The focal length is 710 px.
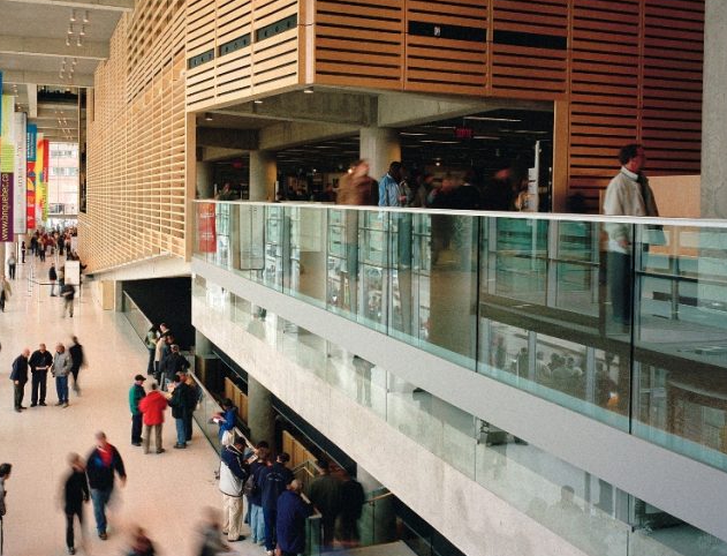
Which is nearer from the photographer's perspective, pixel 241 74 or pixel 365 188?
pixel 365 188

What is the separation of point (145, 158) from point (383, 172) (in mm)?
7308

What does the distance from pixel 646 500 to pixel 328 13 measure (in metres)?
6.76

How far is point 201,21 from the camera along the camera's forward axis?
1161cm

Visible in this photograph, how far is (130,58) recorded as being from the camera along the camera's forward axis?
1883cm

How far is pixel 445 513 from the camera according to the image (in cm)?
579

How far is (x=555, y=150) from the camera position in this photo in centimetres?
1013

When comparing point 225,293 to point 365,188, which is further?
point 225,293

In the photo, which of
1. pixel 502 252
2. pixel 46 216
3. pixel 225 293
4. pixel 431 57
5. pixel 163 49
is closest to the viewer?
pixel 502 252

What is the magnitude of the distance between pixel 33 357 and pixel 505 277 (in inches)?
421

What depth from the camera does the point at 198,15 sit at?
38.4 feet

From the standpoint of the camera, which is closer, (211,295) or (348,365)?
(348,365)

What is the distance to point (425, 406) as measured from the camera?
622cm

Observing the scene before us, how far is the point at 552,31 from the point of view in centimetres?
987

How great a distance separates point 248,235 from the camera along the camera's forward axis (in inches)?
405

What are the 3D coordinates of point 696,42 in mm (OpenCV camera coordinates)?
(4957, -3550, 10871)

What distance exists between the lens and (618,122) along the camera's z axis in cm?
1037

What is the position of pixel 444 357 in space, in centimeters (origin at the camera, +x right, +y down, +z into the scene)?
(61, 60, 566)

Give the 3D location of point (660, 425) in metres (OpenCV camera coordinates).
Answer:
(1.48, 0.72, 3.81)

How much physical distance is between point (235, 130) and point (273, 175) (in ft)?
5.85

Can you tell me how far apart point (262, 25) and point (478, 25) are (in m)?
2.97

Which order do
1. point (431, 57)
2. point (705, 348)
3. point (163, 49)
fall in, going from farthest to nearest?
point (163, 49) > point (431, 57) > point (705, 348)

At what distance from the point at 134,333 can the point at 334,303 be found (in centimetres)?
1399
